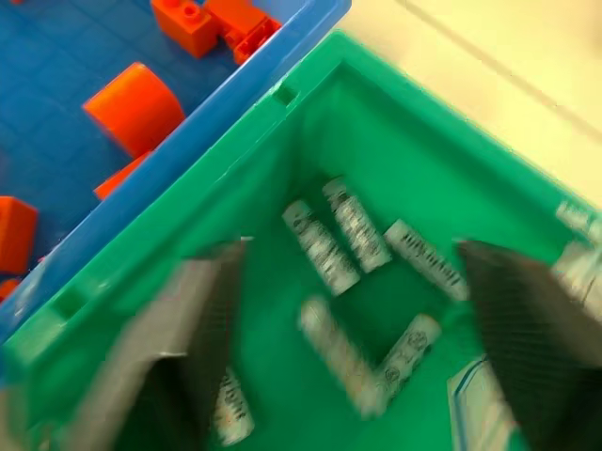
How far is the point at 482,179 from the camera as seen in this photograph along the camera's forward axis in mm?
126

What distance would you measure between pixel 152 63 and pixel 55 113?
0.211 ft

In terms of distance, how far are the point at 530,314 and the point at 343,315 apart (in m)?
0.122

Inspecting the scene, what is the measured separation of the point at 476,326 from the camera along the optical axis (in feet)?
0.300

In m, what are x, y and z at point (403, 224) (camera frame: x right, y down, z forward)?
(0.053, -0.001, 0.184)

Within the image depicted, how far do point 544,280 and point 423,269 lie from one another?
0.367ft

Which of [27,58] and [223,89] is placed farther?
[27,58]

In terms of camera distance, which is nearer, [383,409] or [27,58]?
[383,409]

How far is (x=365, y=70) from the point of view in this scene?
129mm

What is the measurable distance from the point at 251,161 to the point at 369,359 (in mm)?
113

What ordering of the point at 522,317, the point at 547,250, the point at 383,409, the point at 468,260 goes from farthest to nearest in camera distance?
the point at 383,409 → the point at 547,250 → the point at 468,260 → the point at 522,317

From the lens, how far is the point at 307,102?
0.132 metres

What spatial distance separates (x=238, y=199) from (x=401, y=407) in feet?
0.399

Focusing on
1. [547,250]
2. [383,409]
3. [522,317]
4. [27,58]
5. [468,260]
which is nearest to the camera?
[522,317]

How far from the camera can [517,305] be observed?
72mm

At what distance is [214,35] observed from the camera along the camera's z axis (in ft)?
0.727

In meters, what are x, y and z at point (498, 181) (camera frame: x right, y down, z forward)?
(0.067, -0.014, 0.122)

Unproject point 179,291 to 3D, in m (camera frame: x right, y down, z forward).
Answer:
(-0.022, 0.012, 0.068)

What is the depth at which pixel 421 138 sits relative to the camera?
132 millimetres

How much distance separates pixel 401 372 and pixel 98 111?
0.189 metres

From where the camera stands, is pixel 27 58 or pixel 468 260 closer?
pixel 468 260

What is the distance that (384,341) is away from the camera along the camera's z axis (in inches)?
7.19

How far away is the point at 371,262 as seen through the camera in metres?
0.181
